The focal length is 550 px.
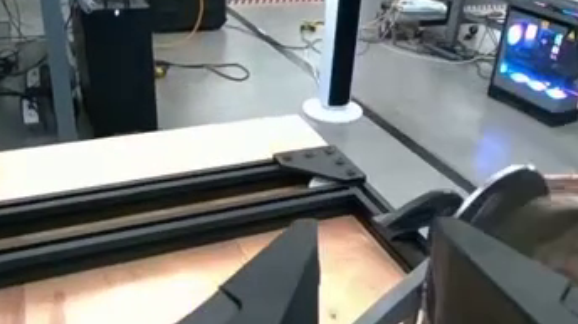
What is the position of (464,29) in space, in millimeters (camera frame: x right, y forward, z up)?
(1220, 3688, 920)

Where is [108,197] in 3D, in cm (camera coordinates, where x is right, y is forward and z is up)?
(-13.8, 42.7, -2.7)

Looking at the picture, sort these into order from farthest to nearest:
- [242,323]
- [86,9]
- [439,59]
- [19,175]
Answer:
[439,59] > [86,9] > [19,175] > [242,323]

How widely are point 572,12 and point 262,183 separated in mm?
2668

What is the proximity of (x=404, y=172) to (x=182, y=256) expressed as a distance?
187.7 centimetres

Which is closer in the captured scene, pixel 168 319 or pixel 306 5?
pixel 168 319

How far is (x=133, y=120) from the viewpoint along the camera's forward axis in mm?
2305

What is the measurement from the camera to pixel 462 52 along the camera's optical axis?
3.507 meters

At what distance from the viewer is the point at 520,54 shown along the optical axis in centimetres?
283.5

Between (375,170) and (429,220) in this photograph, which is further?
(375,170)

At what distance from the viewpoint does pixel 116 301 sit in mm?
355

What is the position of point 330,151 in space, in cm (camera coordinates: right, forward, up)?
(3.8, 49.2, 0.9)

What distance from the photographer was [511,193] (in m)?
0.133

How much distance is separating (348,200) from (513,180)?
30.7 cm

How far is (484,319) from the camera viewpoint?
78 millimetres

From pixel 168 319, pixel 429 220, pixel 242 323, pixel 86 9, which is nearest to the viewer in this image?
pixel 242 323

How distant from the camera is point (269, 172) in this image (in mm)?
471

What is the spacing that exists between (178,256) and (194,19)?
3.420 meters

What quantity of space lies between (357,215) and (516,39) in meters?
2.752

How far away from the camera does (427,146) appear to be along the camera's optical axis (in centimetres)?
239.9

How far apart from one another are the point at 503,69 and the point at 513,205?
3071mm

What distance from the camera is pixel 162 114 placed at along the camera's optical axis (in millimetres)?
2558

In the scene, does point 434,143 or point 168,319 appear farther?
point 434,143
